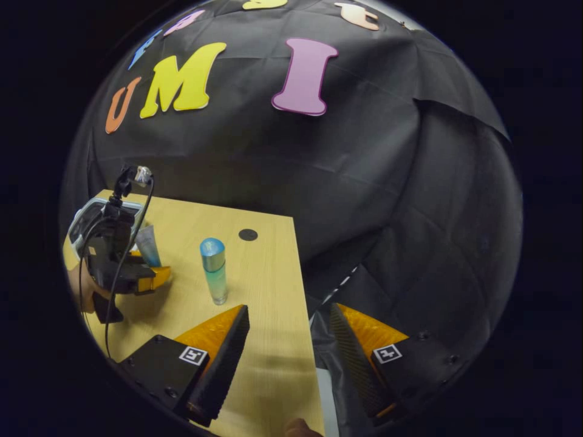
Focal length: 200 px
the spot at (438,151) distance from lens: 55.4 centimeters
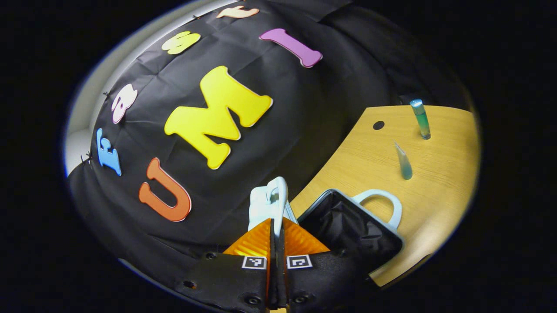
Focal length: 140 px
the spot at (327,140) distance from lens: 50.0 centimeters
